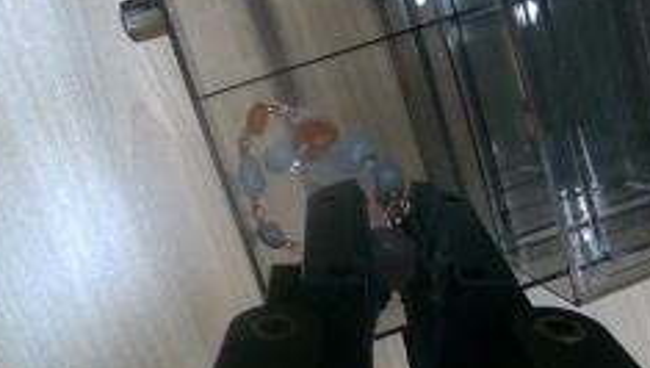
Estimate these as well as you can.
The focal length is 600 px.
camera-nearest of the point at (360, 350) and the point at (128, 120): The point at (360, 350).
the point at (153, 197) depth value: 236 millimetres.
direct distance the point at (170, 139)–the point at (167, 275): 54 millimetres.
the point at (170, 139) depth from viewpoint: 234 millimetres.
